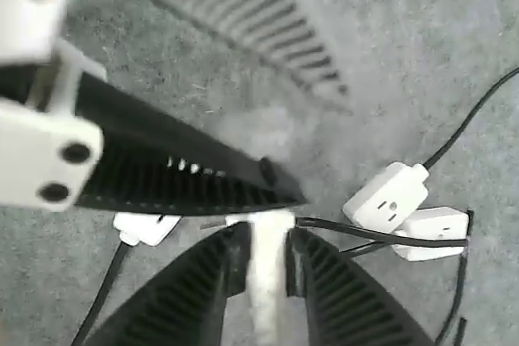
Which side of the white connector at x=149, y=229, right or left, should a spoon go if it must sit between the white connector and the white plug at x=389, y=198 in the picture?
Right
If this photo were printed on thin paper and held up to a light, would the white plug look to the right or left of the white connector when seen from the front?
Right
